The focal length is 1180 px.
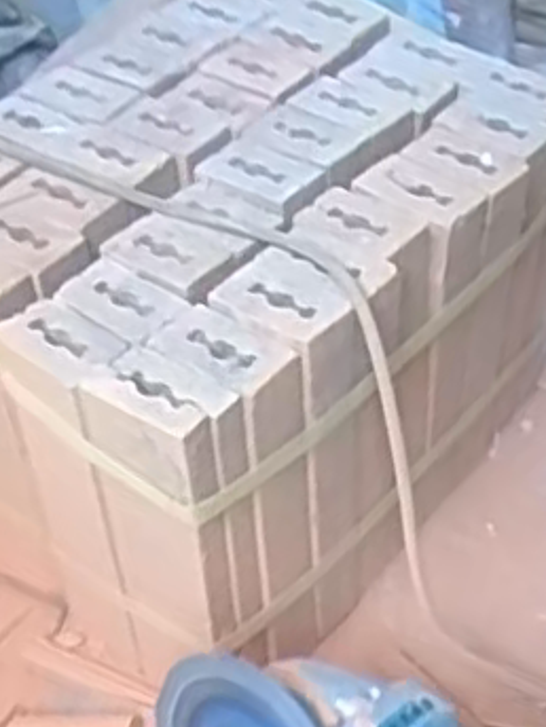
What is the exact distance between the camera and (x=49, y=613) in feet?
2.456

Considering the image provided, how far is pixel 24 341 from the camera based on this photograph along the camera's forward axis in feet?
1.896

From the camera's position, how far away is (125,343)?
0.574m

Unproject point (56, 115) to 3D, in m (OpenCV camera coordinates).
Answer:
(-0.124, -0.141, 0.710)

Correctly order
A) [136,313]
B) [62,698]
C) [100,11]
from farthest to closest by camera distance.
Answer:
[100,11] → [62,698] → [136,313]

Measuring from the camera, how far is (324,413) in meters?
0.591

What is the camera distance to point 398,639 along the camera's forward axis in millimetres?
692

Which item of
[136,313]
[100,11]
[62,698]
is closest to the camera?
[136,313]

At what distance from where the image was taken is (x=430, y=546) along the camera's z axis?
74.9cm

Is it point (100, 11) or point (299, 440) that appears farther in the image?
point (100, 11)

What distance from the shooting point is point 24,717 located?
0.653 metres

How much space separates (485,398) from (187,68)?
0.890 feet

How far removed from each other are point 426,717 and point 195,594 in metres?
0.168

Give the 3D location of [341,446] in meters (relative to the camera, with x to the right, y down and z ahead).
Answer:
(0.036, 0.044, 0.618)

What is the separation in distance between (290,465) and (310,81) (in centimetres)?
24.6

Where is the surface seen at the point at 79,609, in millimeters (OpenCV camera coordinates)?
(-125, 159, 758)

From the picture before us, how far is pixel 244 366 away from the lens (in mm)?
551

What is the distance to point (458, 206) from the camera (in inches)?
24.69

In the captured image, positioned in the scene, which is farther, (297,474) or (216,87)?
(216,87)

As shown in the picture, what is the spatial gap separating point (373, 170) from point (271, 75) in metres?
0.116

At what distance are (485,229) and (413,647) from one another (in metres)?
0.246

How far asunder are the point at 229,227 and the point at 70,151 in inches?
4.61

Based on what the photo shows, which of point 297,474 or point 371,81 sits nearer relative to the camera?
point 297,474
